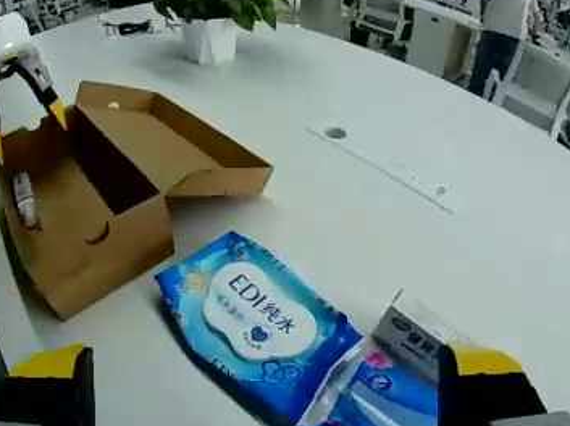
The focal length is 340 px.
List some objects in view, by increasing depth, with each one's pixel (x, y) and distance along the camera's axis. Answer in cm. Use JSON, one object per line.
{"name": "small white box", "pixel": [409, 329], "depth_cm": 26.3}
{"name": "blue wet wipes pack", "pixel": [239, 309], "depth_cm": 29.5}

